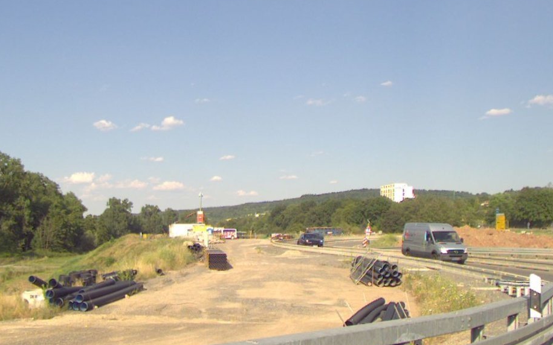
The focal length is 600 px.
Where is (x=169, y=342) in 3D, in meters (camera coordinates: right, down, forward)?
(-2.61, 4.01, 14.21)

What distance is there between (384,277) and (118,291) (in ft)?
43.2

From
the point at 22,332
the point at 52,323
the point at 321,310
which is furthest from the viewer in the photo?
the point at 321,310

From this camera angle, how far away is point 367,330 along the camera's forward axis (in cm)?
1311

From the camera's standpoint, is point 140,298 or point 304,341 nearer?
point 304,341

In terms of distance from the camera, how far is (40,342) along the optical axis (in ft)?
44.5

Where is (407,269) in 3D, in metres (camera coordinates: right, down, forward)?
(6.88, 5.01, 32.57)

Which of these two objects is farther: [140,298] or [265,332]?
[140,298]

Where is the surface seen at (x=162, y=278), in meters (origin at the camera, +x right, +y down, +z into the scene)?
(-5.84, 5.25, 29.97)

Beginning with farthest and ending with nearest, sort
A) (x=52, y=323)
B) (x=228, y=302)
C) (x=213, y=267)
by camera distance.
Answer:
(x=213, y=267), (x=228, y=302), (x=52, y=323)

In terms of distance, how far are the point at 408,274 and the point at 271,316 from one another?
1147 cm

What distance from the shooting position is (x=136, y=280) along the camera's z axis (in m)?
30.3

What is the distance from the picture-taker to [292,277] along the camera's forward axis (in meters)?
31.8

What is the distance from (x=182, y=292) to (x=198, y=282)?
4.19m

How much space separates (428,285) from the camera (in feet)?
79.4

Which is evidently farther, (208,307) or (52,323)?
(208,307)

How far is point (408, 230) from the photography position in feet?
143

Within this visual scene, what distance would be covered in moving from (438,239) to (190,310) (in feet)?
74.3

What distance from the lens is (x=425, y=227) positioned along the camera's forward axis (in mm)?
41146

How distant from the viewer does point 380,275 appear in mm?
30211

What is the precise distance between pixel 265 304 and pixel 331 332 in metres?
6.87

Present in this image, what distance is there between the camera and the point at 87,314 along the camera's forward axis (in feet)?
68.0

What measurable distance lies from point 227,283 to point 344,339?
1523 cm
